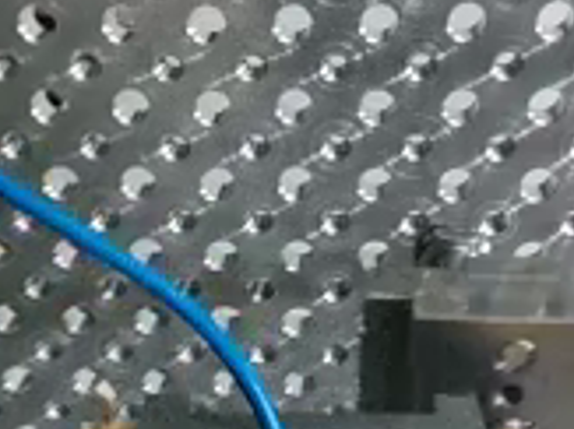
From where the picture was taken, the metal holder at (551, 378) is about 6.1 in away.
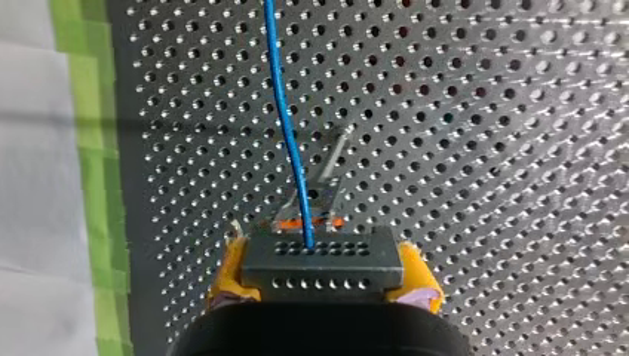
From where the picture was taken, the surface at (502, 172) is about 13.6 in away.
